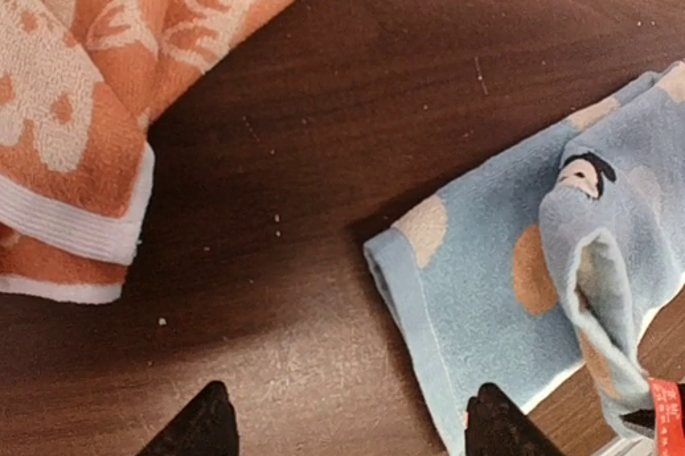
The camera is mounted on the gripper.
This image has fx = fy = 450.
Input: As seen in the frame, on which horizontal side of the red tag are the fingertips?
Output: left
Input: In this photo, is the gripper on the right or the left side of the cloth at (x=583, y=279)?
Output: left
Input: Say whether the cloth at (x=583, y=279) appears up or down from the red tag in the image.
Output: up
